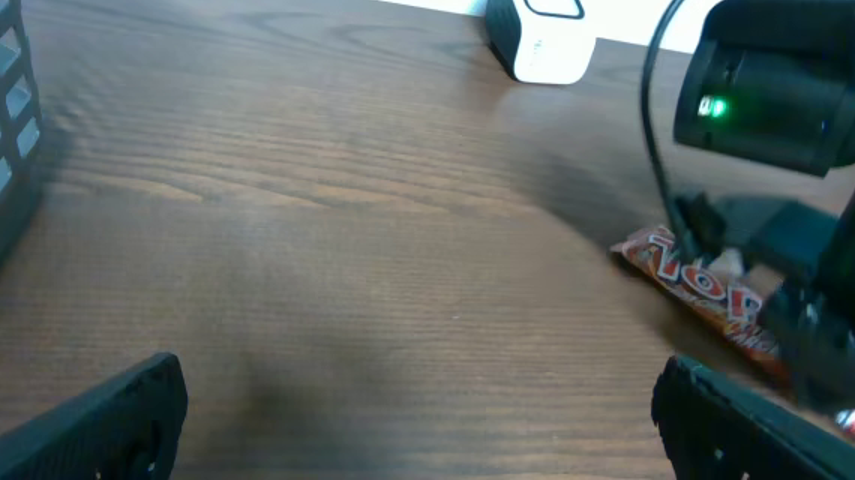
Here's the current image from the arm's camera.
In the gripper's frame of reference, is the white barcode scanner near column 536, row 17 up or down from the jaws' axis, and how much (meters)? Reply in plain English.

Should be 0.035 metres up.

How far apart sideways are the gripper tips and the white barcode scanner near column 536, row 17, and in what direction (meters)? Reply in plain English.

0.113 metres to the right.

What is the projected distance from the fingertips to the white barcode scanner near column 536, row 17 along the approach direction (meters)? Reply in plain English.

Something like 0.430 metres.

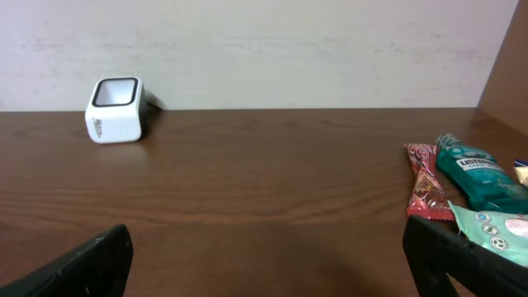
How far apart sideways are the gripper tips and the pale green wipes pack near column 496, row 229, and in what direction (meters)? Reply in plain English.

0.239 metres to the right.

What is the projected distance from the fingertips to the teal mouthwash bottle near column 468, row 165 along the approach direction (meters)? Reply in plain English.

Something like 0.256 metres.

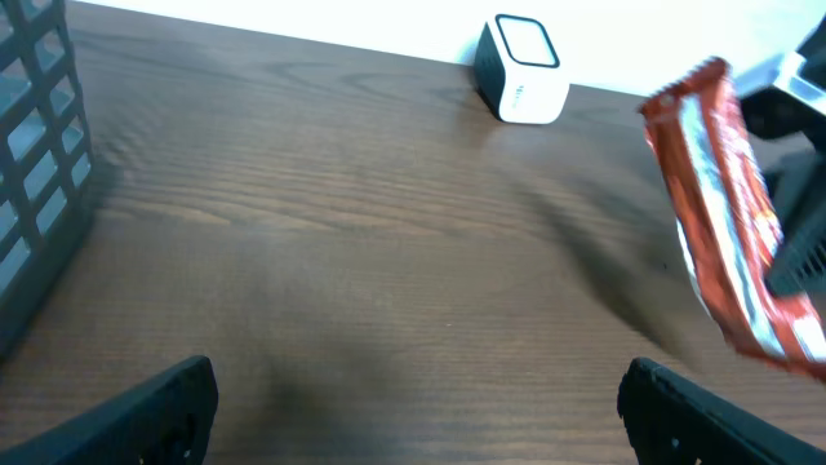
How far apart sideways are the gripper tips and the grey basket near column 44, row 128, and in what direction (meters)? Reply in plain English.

0.175 metres to the left.

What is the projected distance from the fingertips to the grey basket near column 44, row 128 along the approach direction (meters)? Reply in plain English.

Something like 0.126 metres.

